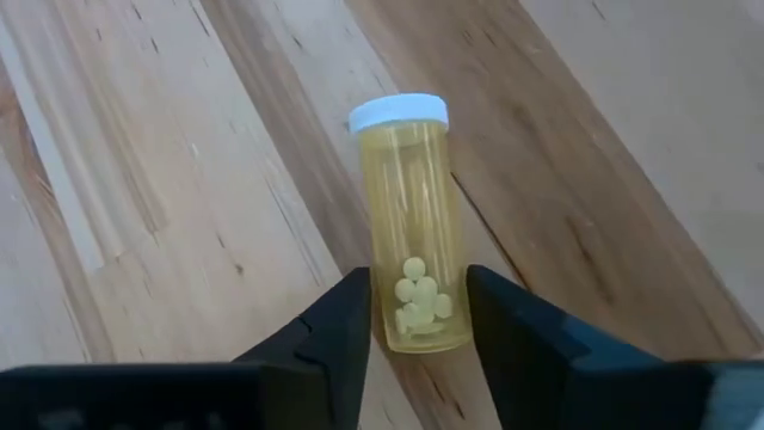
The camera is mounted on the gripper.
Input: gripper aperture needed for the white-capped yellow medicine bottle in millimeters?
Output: ~24 millimeters.
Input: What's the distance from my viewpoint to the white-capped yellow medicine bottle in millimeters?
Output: ~99 millimeters.
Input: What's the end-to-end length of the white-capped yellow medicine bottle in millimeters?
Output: ~65 millimeters.
